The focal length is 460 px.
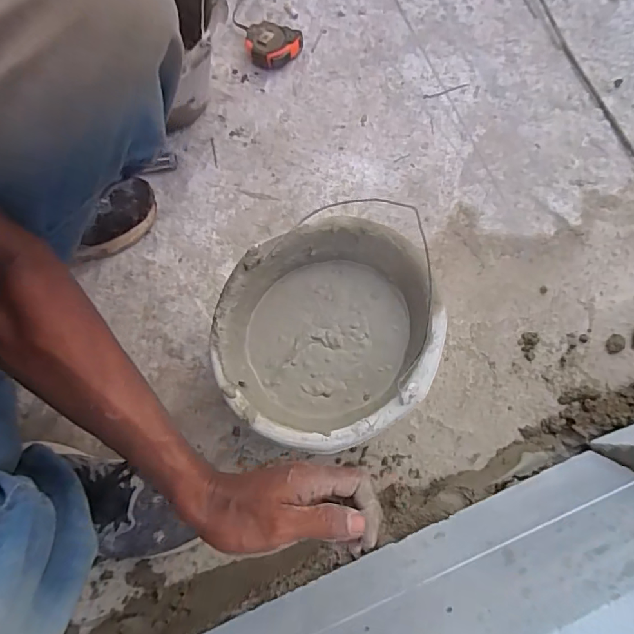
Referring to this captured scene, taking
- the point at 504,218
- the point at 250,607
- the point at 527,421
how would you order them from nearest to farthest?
the point at 250,607 → the point at 527,421 → the point at 504,218

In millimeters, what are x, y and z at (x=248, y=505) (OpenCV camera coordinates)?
(-51, 141, 362)

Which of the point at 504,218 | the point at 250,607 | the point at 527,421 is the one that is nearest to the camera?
the point at 250,607

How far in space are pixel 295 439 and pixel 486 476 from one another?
27.9cm

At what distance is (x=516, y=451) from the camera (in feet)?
2.01

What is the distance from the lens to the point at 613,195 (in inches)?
27.35

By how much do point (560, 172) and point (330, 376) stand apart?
504 millimetres

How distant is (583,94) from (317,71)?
1.475ft

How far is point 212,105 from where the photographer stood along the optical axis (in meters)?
0.75

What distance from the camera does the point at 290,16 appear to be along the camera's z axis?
2.556 ft

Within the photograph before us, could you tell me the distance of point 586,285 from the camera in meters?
0.66

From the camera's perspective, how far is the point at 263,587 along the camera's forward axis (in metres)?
0.56

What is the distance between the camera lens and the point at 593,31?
30.25 inches

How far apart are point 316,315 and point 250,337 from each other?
0.269 feet

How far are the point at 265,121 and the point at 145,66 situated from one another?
17.55 inches

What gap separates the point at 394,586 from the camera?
1.620ft

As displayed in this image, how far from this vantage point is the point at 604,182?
701 mm

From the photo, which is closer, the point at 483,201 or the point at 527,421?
the point at 527,421

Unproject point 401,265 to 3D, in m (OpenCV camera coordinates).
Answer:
(0.100, -0.062, 0.534)

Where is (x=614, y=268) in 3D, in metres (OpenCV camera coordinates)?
(0.444, -0.073, 0.669)

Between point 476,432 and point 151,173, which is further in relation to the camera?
point 151,173

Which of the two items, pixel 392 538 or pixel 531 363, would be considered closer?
pixel 392 538

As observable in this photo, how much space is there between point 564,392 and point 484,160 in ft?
1.21
